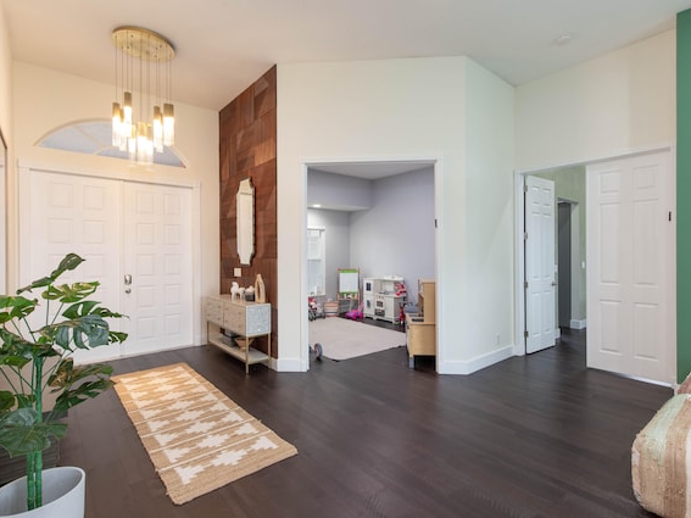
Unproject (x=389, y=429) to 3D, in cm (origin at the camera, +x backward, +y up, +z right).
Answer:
(-292, -133, 34)

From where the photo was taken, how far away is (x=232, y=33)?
3.75 m

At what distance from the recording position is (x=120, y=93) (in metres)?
5.00

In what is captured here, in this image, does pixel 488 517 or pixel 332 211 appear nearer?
pixel 488 517

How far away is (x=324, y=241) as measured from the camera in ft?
28.7

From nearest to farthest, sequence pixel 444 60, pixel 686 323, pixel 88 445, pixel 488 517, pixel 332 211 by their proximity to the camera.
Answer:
pixel 488 517 < pixel 88 445 < pixel 686 323 < pixel 444 60 < pixel 332 211

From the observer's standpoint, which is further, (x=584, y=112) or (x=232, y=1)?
(x=584, y=112)

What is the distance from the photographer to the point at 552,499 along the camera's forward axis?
2064 millimetres

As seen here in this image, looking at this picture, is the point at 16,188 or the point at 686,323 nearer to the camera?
the point at 686,323

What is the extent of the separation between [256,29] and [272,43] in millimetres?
259

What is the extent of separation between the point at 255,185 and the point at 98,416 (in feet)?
9.52

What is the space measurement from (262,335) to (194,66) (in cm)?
327

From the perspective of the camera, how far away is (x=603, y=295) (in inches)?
165

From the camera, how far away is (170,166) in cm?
544

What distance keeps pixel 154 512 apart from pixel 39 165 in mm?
4341

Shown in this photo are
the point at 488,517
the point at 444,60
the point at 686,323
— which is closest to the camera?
the point at 488,517

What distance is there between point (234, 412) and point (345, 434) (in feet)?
3.41

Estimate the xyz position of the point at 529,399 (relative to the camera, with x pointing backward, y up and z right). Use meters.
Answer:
(-3.46, -1.31, 1.72)

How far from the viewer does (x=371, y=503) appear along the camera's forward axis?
2.07m

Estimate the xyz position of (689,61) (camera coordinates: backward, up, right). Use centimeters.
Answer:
(-331, 179, 311)

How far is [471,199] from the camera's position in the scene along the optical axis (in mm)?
4223

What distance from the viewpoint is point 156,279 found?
17.6 ft

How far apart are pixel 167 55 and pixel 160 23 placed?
0.55m
